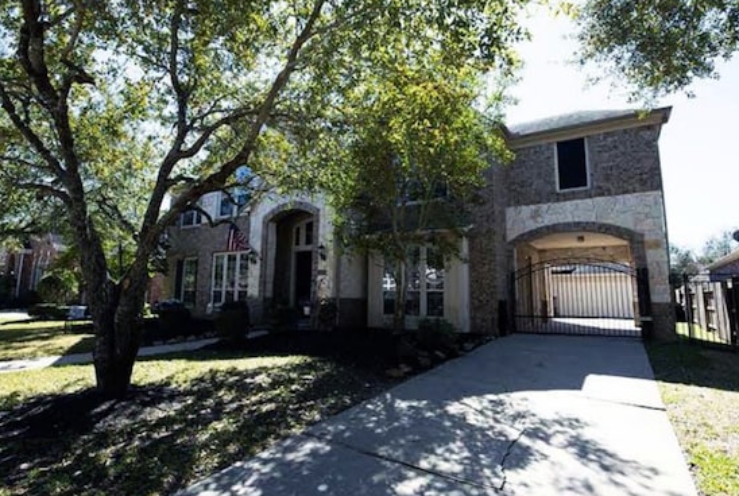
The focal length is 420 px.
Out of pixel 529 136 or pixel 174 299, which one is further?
pixel 174 299

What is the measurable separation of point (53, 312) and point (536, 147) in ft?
78.2

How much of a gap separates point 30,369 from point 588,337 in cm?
1334

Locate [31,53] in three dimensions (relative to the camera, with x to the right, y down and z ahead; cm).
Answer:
(-423, -244, 511)

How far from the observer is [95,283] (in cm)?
573

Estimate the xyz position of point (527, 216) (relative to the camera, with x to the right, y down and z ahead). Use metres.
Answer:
(4.94, -1.00, 13.12)

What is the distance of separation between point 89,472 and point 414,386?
14.5 ft

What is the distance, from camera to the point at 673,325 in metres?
11.1

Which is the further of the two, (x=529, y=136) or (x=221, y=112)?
(x=529, y=136)

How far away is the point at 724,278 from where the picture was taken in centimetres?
1167

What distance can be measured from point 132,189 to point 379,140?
906 cm

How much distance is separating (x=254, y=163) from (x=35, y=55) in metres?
4.26

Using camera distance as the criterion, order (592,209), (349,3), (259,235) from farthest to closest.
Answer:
(259,235)
(592,209)
(349,3)

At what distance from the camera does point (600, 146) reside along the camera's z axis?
12.2 metres

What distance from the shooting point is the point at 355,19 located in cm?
560

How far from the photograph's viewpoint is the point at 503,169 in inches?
533

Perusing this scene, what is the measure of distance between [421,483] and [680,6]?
26.9 feet

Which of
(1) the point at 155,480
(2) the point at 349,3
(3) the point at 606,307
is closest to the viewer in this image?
(1) the point at 155,480

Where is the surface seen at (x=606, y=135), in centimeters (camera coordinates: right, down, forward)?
(688, -329, 1219)

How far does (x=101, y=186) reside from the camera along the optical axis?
12145mm

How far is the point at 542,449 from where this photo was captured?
4153 mm

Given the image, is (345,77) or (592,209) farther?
(592,209)

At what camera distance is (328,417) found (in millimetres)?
5191
